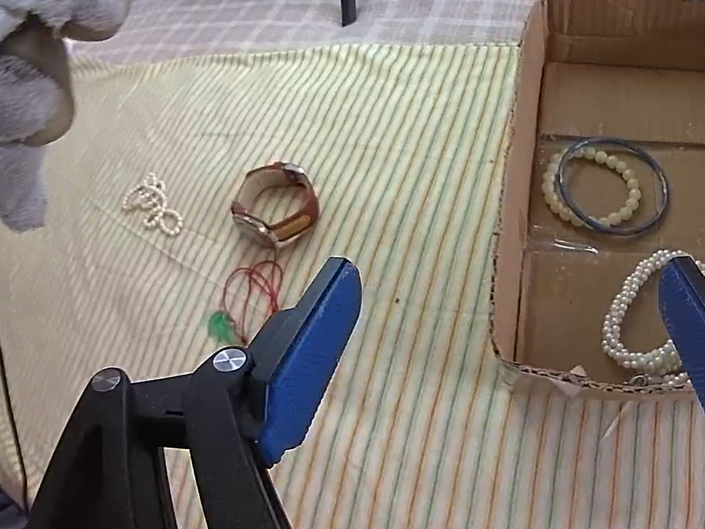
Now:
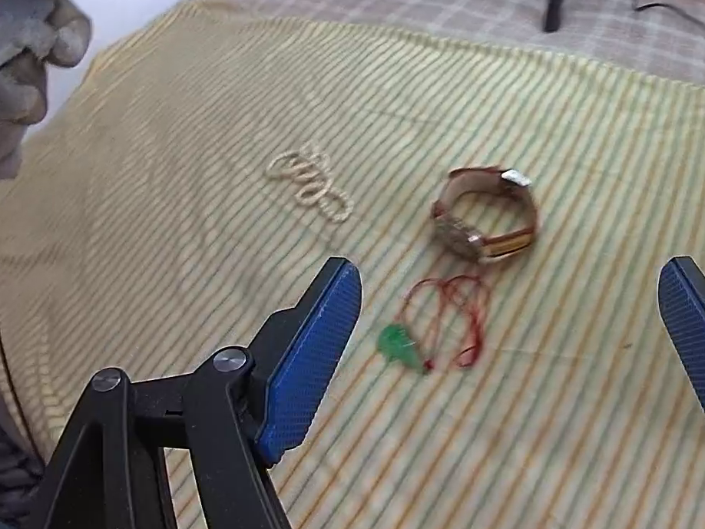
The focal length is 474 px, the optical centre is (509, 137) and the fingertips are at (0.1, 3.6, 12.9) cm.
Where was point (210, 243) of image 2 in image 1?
[90, 277]
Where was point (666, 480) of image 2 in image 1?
[447, 423]
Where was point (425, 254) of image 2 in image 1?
[236, 249]
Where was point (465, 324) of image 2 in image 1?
[267, 301]
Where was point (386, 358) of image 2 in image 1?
[215, 340]
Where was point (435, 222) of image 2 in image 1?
[235, 219]
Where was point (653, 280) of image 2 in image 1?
[420, 241]
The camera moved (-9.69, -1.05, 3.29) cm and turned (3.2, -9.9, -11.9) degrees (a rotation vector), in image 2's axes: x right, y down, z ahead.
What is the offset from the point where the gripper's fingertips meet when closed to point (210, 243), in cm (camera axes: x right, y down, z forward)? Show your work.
Match in image 1: (90, 277)
Lens distortion: noticeable, but triangulation still works here
Without the rotation = (90, 277) rotated by (-3.2, 9.9, 11.9) degrees = (194, 214)
Parallax in y = 214 - 243 = -29 px
Pixels from centre = 214 - 137 = 77 px
Depth = (focal length × move down - pixels from centre × move ahead) / parallax = (474 × (-1.05) - 77 × 3.29) / (-29) = (-497.7 - 253.33) / (-29) = -751.03 / (-29) = 25.9 cm
Right of the camera ≈ -19.6 cm
Down from the camera ≈ 6.9 cm
From the fingertips = (right, down, depth) - fingertips = (-19.6, 6.9, 25.9) - (0.1, 3.6, 12.9) = (-19.7, 3.3, 13.0) cm
Would closing now pinch that exact spot? no
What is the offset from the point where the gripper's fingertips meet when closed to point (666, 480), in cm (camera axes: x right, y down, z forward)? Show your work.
Match in image 1: (447, 423)
Lens distortion: too large to triangulate
Depth ≈ 16.4 cm
Right of the camera ≈ 7.1 cm
Down from the camera ≈ 15.5 cm
From the fingertips = (right, down, depth) - fingertips = (7.1, 15.5, 16.4) - (0.1, 3.6, 12.9) = (7.0, 11.9, 3.5) cm
Would closing now pinch that exact spot? no
